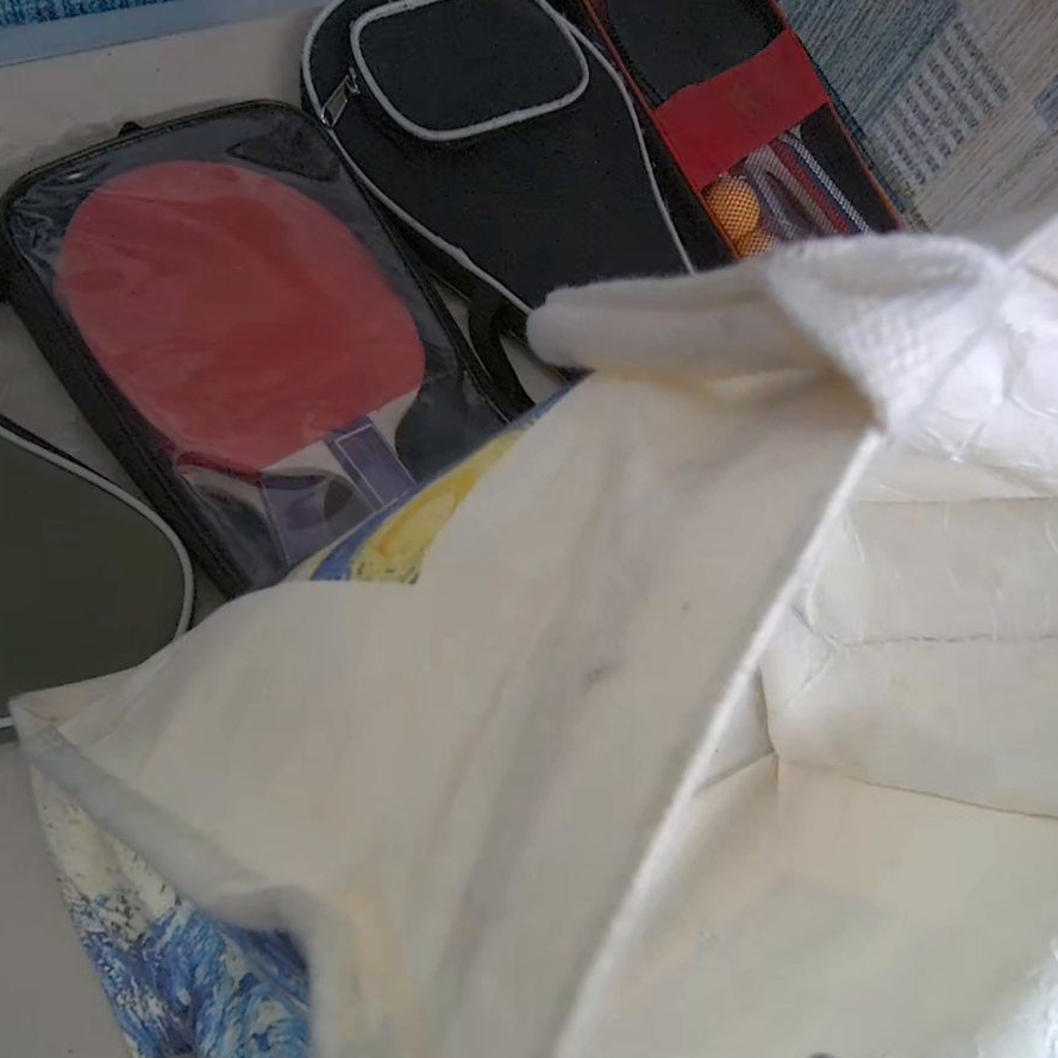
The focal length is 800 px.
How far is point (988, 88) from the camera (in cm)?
60.5
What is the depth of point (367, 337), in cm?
40.7
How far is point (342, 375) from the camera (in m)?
0.395
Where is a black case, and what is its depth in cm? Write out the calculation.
Pixel: (258, 509)
Edges: (81, 408), (359, 189)
Size in pixels = √((359 - 81)² + (408 - 189)²) = 354 px
True size ≈ 17.5 cm
Depth = focal length · true size / size in pixels = 800 · 17.5 / 354 = 39.5 cm
